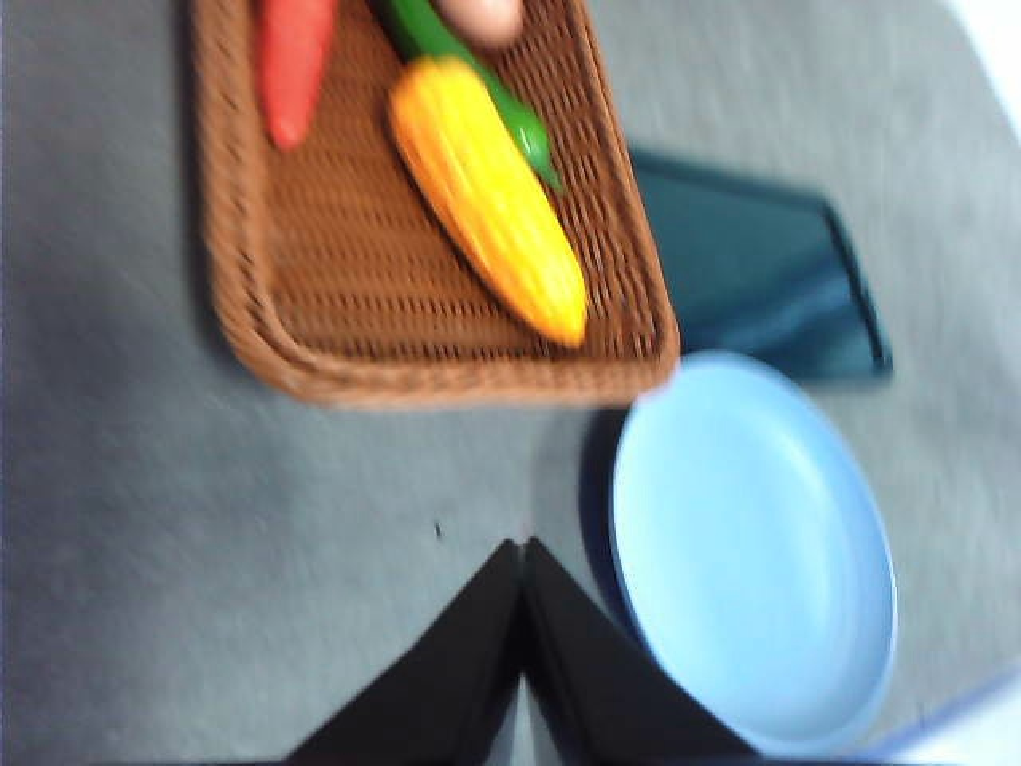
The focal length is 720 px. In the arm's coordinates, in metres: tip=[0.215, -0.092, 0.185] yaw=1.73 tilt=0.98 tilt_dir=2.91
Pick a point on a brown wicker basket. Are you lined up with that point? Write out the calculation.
Brown wicker basket: pixel (257, 305)
Where the gripper would land if lowered vertically: (279, 682)
Offset right in the image ≈ -0.041 m
Offset up in the image ≈ 0.099 m
Image right, in the arm's axes = (cos(yaw), sin(yaw)) = (cos(1.73), sin(1.73)) = (-0.159, 0.987)
Image up, in the arm's axes = (-sin(yaw), cos(yaw)) = (-0.987, -0.159)
Move = offset right × image right + offset up × image up = -0.041 × (-0.159, 0.987) + 0.099 × (-0.987, -0.159) = (-0.091, -0.056) m
Target = tip + move = (0.215, -0.092) + (-0.091, -0.056) = (0.124, -0.148) m
Distance to move = √((-0.091)² + (-0.056)²) = 0.107 m
Lined up (within 0.02 m)? 0.107 ≥ 0.02, so no
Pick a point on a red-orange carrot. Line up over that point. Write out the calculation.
Red-orange carrot: pixel (295, 66)
Where the gripper would land if lowered vertically: (279, 682)
Offset right in the image ≈ -0.043 m (measured parallel to the ground, though from here the point appears right of the landing spot)
Offset up in the image ≈ 0.234 m
Image right, in the arm's axes = (cos(yaw), sin(yaw)) = (cos(1.73), sin(1.73)) = (-0.159, 0.987)
Image up, in the arm's axes = (-sin(yaw), cos(yaw)) = (-0.987, -0.159)
Move = offset right × image right + offset up × image up = -0.043 × (-0.159, 0.987) + 0.234 × (-0.987, -0.159) = (-0.224, -0.080) m
Target = tip + move = (0.215, -0.092) + (-0.224, -0.080) = (-0.009, -0.172) m
Distance to move = √((-0.224)² + (-0.080)²) = 0.238 m
Lined up to begin with (within 0.02 m)? 0.238 ≥ 0.02, so no
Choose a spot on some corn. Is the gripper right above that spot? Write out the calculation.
Corn: pixel (487, 195)
Where the gripper would land if lowered vertically: (279, 682)
Offset right in the image ≈ 0.042 m
Offset up in the image ≈ 0.193 m
Image right, in the arm's axes = (cos(yaw), sin(yaw)) = (cos(1.73), sin(1.73)) = (-0.159, 0.987)
Image up, in the arm's axes = (-sin(yaw), cos(yaw)) = (-0.987, -0.159)
Move = offset right × image right + offset up × image up = 0.042 × (-0.159, 0.987) + 0.193 × (-0.987, -0.159) = (-0.197, 0.011) m
Target = tip + move = (0.215, -0.092) + (-0.197, 0.011) = (0.018, -0.081) m
Distance to move = √((-0.197)² + 0.011²) = 0.197 m
Lined up (within 0.02 m)? 0.197 ≥ 0.02, so no
